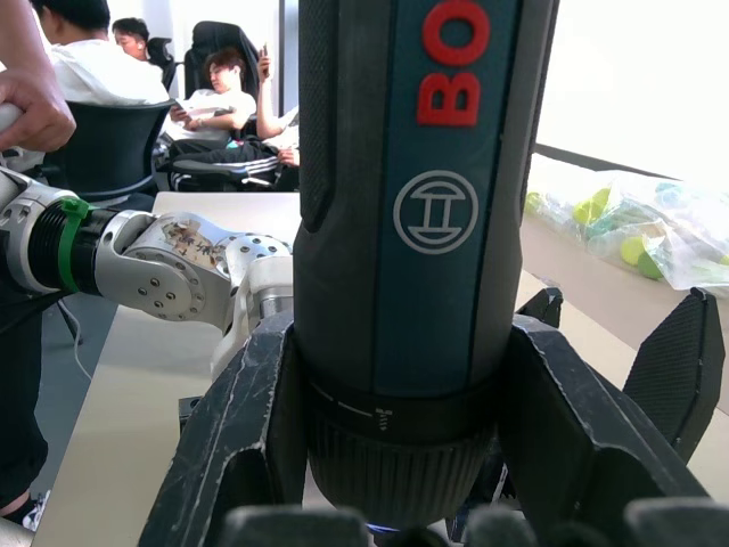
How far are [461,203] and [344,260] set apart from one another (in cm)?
1.8

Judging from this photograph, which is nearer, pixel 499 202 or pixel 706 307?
pixel 499 202

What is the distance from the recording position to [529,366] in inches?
2.81

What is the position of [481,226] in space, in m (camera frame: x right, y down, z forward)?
(0.016, -0.006, 0.062)

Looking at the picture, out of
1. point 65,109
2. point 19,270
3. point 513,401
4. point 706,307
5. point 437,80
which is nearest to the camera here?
point 437,80

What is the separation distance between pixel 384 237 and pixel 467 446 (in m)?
0.04

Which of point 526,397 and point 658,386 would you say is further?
point 658,386

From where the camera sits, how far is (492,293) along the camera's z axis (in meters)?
0.07

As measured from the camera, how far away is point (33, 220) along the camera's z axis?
25.5 centimetres

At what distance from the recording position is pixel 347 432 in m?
0.07

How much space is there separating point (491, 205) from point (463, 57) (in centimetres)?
1.9

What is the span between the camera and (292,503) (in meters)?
0.06

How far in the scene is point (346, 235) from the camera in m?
0.06

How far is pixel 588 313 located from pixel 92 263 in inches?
15.87

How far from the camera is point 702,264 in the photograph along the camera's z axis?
44.6 centimetres

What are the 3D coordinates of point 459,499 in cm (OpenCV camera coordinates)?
(1.8, 4.4, 8.5)

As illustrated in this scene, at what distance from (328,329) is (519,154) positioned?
3.8 centimetres

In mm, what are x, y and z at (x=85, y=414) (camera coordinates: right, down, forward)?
(-158, 80, 249)

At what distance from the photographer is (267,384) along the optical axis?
64mm

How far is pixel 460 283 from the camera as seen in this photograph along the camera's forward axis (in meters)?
0.06

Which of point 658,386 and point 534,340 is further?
point 658,386

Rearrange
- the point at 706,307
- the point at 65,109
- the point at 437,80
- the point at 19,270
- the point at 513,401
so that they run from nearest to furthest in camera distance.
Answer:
1. the point at 437,80
2. the point at 513,401
3. the point at 706,307
4. the point at 19,270
5. the point at 65,109

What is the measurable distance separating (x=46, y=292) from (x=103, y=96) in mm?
1244
